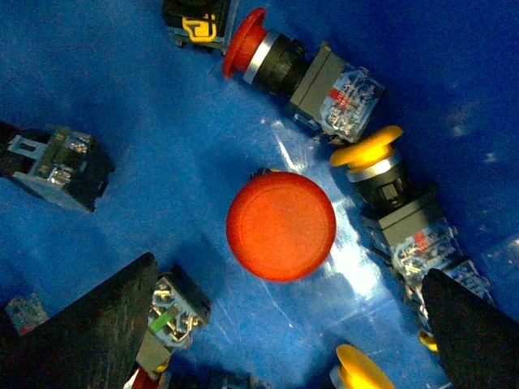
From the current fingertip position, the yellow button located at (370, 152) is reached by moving 4.2 centimeters right, 1.4 centimeters up and 6.1 centimeters forward.
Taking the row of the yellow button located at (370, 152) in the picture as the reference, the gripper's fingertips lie below it.
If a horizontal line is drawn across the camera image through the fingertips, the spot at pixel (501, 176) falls above it.
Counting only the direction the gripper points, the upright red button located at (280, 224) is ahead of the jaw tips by 0.9 centimeters.
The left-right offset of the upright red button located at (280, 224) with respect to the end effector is 0.2 centimeters left.
